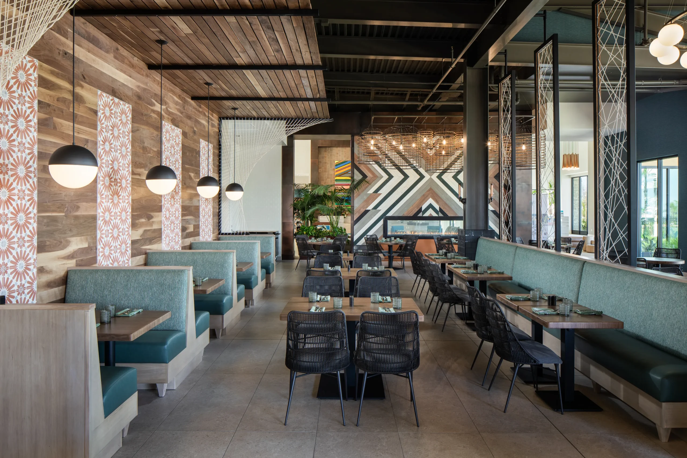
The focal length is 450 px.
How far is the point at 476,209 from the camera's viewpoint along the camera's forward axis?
346 inches

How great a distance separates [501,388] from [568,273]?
6.31ft

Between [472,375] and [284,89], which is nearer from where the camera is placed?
[472,375]

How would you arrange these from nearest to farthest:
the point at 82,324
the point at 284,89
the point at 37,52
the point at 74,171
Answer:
the point at 82,324
the point at 74,171
the point at 37,52
the point at 284,89

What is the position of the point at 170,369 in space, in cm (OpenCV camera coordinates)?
(-154, 125, 399)

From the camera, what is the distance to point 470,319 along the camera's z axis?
6641 mm

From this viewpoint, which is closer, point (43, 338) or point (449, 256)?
point (43, 338)

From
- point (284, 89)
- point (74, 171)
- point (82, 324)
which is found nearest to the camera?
point (82, 324)

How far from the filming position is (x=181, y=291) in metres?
4.34

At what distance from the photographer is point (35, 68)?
157 inches

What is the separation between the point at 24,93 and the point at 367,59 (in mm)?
7015

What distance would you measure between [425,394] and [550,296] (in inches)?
58.8

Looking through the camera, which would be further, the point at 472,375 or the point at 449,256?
the point at 449,256

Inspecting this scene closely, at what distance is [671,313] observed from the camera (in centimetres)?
360

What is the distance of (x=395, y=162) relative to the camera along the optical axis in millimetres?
13297

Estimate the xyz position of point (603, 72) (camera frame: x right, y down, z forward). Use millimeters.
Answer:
(4403, -2650, 7598)

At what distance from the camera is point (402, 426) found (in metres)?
3.40

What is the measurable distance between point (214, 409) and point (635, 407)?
10.8 ft

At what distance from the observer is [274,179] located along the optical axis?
525 inches

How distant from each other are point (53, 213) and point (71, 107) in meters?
1.11

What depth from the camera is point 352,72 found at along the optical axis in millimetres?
10305

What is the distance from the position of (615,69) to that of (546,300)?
28.5ft

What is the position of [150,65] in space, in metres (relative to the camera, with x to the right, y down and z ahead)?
(-2.66, -2.26, 6.20)
